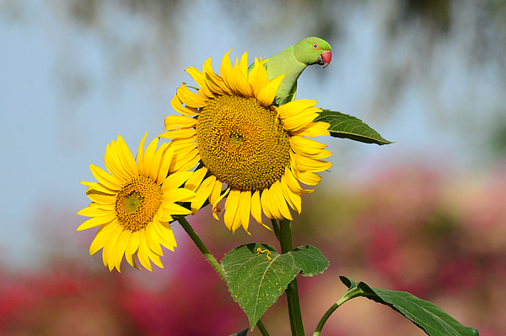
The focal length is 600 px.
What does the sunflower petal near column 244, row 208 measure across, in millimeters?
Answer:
Roughly 16 millimetres
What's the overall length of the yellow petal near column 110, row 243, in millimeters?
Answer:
Roughly 49 millimetres
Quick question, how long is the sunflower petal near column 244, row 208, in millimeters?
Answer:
Roughly 49 millimetres
